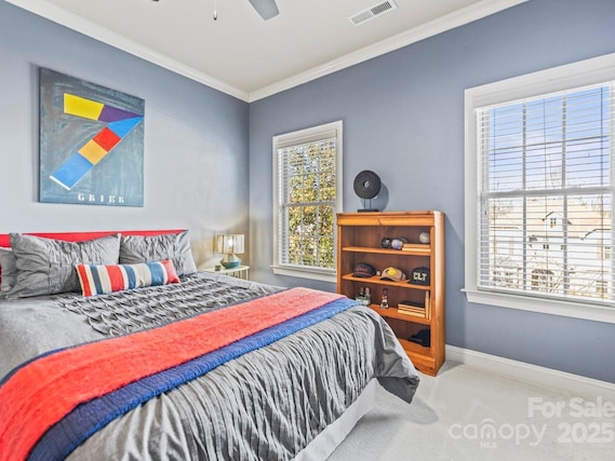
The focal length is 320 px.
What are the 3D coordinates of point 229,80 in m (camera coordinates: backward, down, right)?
(-3.81, -1.84, -0.96)

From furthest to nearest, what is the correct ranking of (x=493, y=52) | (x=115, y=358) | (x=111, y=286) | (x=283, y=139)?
(x=283, y=139) > (x=493, y=52) > (x=111, y=286) > (x=115, y=358)

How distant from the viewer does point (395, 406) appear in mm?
2084

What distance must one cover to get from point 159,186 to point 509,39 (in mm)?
3389

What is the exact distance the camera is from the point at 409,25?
285cm

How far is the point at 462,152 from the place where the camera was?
8.96 ft

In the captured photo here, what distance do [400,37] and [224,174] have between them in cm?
242

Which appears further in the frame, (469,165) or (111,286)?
(469,165)

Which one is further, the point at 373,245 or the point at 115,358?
the point at 373,245

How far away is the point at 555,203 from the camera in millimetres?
2391

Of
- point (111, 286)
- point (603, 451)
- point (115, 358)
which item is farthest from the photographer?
point (111, 286)

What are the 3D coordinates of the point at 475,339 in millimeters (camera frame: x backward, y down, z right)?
(-2686, 908, 1388)

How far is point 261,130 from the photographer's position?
13.6 ft

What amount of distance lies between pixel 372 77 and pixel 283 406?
310 cm

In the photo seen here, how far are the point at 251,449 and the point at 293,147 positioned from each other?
3.32 metres

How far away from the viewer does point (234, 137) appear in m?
4.08

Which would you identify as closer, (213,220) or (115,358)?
(115,358)

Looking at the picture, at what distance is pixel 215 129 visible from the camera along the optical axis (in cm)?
383

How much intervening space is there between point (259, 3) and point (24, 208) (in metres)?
2.33

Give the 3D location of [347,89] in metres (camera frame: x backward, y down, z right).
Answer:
(-3.40, -1.52, 0.42)

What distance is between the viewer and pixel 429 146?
290cm

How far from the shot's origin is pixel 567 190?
2.33 m

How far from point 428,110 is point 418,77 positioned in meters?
0.34
